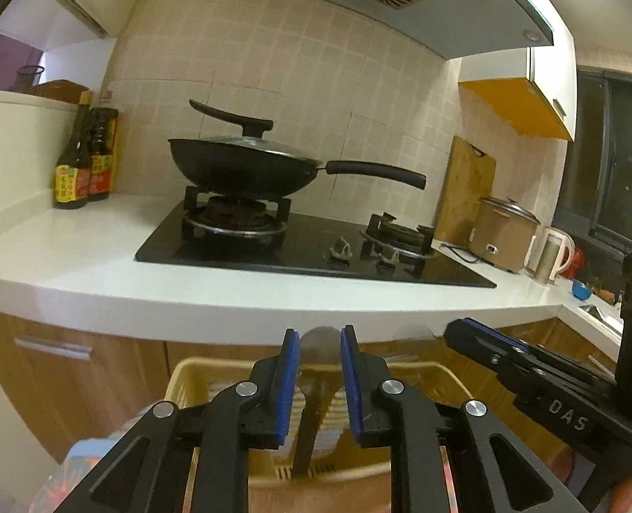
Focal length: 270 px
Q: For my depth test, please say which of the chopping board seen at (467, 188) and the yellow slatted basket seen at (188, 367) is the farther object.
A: chopping board
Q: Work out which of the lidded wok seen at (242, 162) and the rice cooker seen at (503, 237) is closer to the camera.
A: lidded wok
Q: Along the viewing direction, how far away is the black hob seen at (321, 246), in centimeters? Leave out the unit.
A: 52.5
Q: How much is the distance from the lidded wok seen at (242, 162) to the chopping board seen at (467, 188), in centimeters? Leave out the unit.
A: 101.9
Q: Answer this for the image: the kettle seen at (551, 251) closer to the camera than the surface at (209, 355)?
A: no
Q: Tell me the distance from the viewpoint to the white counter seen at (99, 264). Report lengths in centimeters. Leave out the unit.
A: 26.4
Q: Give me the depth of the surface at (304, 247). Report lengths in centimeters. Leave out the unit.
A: 49.4
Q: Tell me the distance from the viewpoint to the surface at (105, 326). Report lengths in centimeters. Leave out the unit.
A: 22.5
